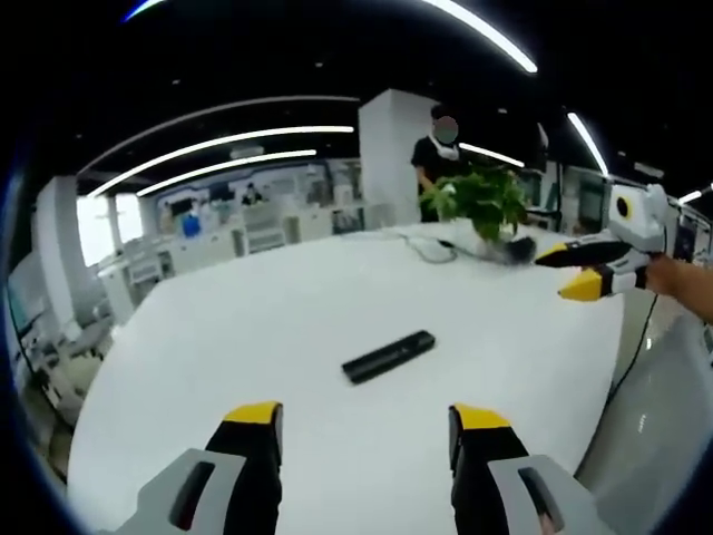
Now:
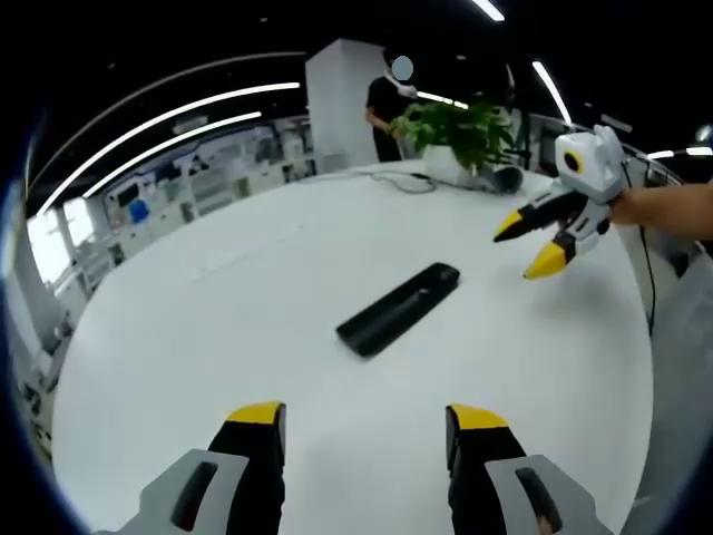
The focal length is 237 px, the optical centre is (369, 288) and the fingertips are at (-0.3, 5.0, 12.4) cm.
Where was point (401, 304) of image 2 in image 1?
[388, 356]
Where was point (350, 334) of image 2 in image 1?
[352, 370]
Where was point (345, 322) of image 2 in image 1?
[348, 362]
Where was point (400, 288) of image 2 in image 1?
[391, 345]
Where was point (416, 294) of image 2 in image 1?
[399, 351]
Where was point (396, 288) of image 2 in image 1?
[388, 344]
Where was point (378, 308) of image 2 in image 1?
[373, 356]
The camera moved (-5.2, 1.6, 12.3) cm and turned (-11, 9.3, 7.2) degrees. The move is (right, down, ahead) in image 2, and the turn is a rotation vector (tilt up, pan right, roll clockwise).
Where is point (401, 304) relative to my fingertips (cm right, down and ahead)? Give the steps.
Match in image 1: (388, 356)
Lens distortion: small
Corrected for the turn = (388, 356) rotated by (11, -9.3, -7.2) degrees = (355, 308)
Shift in x = 355 - 401 = -46 px
Pixels from centre = 355 - 369 = -14 px
Depth = (focal length * move right - pixels from centre * move ahead) / shift = (237 * (-5.2) - (-14) * 12.3) / (-46) = (-1232.4 - (-172.2)) / (-46) = -1060.2 / (-46) = 23.0 cm
Right of the camera = (x - centre x) * depth / focal length = (401 - 369) * 23.0 / 237 = 3.1 cm
Down from the camera = (y - centre y) * depth / focal length = (304 - 288) * 23.0 / 237 = 1.6 cm
From the fingertips = (right, down, depth) - fingertips = (3.1, 1.6, 23.0) - (-0.3, 5.0, 12.4) = (3.4, -3.4, 10.6) cm
Would the fingertips close on that exact spot? no
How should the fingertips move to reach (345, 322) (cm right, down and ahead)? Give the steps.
Match in image 1: (348, 362)
Lens distortion: small
Corrected for the turn = (348, 362) rotated by (11, -9.3, -7.2) degrees = (317, 320)
Shift in x = 317 - 345 = -28 px
Pixels from centre = 317 - 369 = -52 px
Depth = (focal length * move right - pixels from centre * move ahead) / shift = (237 * (-5.2) - (-52) * 12.3) / (-28) = (-1232.4 - (-639.6)) / (-28) = -592.8 / (-28) = 21.2 cm
Right of the camera = (x - centre x) * depth / focal length = (345 - 369) * 21.2 / 237 = -2.1 cm
Down from the camera = (y - centre y) * depth / focal length = (322 - 288) * 21.2 / 237 = 3.0 cm
From the fingertips = (right, down, depth) - fingertips = (-2.1, 3.0, 21.2) - (-0.3, 5.0, 12.4) = (-1.8, -2.0, 8.8) cm
Would the fingertips close on that exact spot? no
